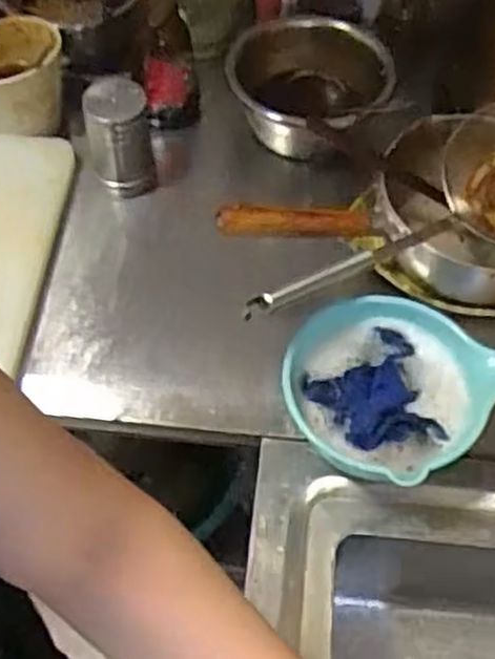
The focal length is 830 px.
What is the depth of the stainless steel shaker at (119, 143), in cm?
83.2
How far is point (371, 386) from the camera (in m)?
0.67
